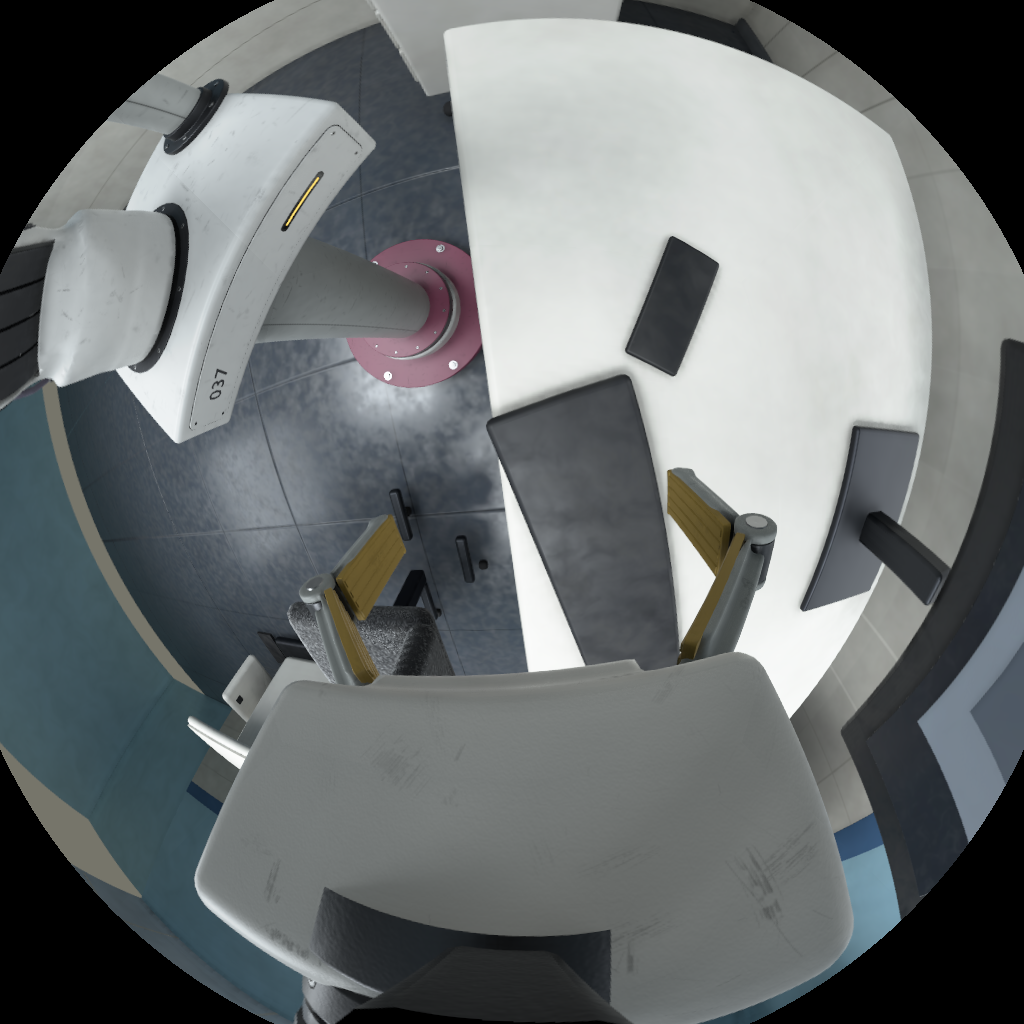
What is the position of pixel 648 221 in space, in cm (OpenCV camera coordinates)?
(12.4, -26.3, 21.1)

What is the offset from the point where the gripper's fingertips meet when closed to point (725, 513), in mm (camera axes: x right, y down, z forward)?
(72, 0, -61)

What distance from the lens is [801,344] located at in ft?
0.785

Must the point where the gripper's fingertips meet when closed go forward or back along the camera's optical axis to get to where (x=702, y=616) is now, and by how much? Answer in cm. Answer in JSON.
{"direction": "back", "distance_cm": 9.9}

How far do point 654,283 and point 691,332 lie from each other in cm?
5.6

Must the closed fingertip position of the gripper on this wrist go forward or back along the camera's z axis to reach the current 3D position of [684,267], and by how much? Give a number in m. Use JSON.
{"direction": "forward", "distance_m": 0.050}

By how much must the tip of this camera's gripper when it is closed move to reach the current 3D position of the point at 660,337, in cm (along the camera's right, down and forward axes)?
(12.4, -15.6, 8.4)

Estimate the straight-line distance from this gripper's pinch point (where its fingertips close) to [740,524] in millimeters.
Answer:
101

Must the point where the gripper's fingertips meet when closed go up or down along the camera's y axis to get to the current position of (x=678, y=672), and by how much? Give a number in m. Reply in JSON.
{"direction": "down", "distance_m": 0.025}

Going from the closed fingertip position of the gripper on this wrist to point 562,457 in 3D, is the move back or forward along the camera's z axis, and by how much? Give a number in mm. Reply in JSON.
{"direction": "forward", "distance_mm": 133}

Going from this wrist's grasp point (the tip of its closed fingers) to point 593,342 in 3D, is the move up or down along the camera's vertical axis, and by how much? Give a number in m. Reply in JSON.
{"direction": "up", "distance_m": 0.151}

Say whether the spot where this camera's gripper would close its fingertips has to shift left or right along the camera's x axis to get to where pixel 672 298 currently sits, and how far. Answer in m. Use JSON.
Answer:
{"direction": "right", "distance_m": 0.134}

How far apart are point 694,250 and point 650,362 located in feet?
0.406

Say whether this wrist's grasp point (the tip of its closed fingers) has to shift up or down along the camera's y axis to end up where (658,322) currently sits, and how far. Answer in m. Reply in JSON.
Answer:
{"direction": "up", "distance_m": 0.168}

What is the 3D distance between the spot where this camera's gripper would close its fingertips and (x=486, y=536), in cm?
108.8

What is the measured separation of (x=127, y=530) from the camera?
1518 millimetres

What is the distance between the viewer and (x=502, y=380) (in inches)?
11.57

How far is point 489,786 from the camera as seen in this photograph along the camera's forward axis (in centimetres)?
3.5

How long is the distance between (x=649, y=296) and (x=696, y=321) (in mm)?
50

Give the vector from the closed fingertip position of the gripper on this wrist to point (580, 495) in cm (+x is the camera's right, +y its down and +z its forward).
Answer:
(5.7, -1.6, 14.9)
